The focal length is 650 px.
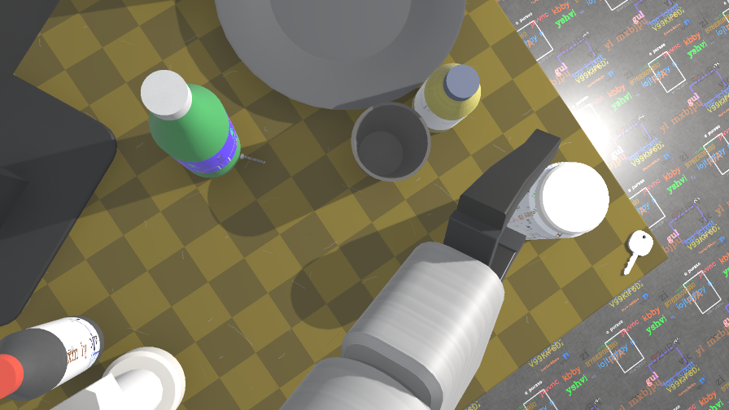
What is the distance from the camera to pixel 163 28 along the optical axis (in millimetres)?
654

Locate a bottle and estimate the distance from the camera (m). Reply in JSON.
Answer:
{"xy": [447, 96], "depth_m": 0.582}

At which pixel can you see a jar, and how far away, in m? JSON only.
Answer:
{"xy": [562, 202], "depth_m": 0.556}

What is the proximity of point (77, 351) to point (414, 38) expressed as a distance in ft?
1.430

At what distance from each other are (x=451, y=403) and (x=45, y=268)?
0.494 m

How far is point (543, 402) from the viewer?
1.578 meters

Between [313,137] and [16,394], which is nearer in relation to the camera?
[16,394]

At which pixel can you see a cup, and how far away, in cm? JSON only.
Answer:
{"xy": [390, 141], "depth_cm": 66.6}

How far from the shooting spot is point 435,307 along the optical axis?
0.238 meters

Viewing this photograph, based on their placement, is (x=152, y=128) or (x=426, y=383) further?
(x=152, y=128)

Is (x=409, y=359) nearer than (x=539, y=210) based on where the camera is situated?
Yes

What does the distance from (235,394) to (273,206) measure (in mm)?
189

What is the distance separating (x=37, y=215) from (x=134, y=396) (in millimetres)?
219

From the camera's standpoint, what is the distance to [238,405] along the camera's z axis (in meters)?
0.636

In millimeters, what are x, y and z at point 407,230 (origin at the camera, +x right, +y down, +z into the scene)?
(44, 26, 666)

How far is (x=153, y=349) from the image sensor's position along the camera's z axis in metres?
0.616

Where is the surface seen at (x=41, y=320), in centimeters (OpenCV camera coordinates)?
(-30.9, 11.0, 62.2)

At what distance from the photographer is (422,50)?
666 mm

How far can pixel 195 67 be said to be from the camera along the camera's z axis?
0.654m

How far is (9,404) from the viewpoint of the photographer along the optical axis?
613mm
